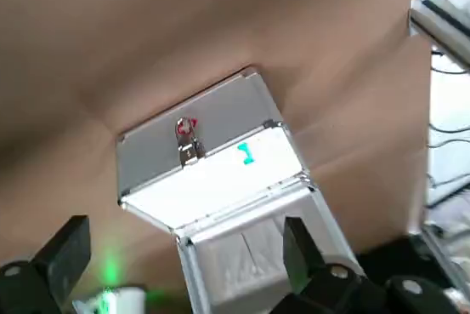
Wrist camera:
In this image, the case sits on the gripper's right.
